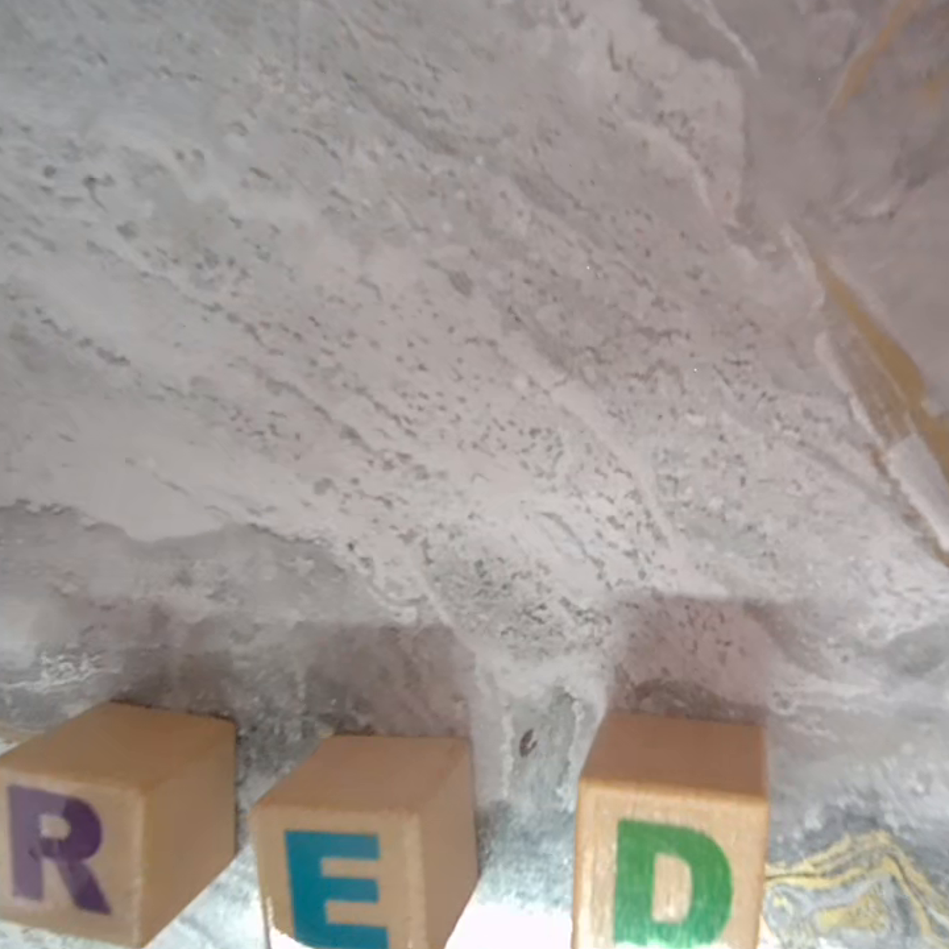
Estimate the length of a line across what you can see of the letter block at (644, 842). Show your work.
Physical size ~ 2.9 cm
Edges: (578, 836), (766, 855)
Size in pixels = sqrt((766 - 578)**2 + (855 - 836)**2) = 189 px
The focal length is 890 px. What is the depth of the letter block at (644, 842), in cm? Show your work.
Depth = focal length * physical size / size in pixels = 890 * 2.9 / 189 = 13.7 cm
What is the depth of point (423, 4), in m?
0.146
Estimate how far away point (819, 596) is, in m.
0.154
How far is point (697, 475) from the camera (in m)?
0.154
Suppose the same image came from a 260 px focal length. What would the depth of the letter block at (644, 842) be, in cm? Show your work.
Depth = focal length * physical size / size in pixels = 260 * 2.9 / 189 = 4.0 cm
